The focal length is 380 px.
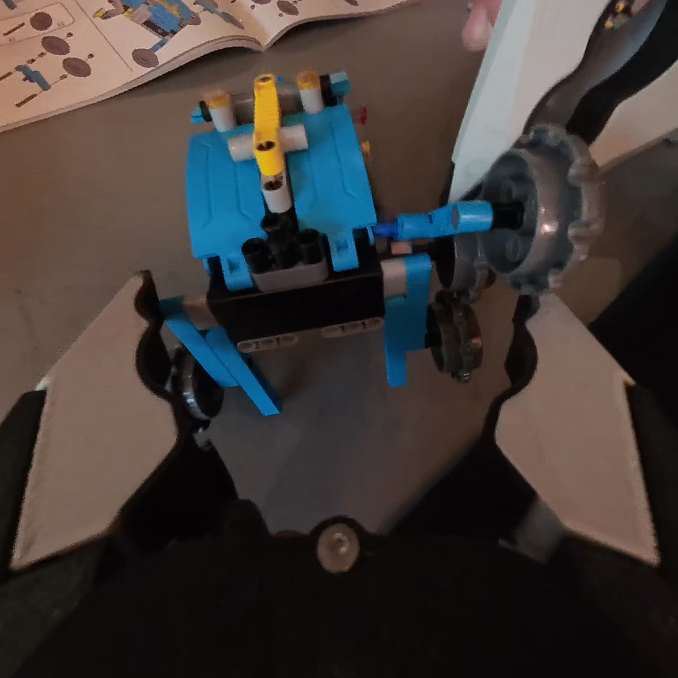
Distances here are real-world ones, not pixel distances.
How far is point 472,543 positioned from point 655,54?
0.440 feet

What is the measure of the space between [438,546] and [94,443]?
61 millimetres

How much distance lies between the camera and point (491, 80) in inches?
3.90

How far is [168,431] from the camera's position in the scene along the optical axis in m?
0.074

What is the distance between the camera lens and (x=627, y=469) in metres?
0.068

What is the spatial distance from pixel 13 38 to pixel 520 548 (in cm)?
33.9

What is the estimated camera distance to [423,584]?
0.170ft

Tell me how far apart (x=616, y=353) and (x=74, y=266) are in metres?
0.315

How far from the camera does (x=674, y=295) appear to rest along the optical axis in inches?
10.67

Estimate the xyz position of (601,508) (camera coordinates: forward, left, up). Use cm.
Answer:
(6.3, -4.1, -2.6)

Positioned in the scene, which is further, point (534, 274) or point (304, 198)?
point (304, 198)

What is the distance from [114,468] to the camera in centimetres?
6.8

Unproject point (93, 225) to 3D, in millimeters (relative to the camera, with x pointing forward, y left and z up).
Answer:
(198, 129, 62)

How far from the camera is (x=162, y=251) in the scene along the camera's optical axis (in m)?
0.204

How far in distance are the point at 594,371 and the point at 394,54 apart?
0.319m

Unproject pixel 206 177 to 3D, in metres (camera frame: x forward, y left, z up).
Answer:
(0.119, 0.043, 0.053)

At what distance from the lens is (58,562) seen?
0.191 feet

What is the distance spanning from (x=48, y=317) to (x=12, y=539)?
15.7 cm

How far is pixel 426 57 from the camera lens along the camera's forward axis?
0.300m
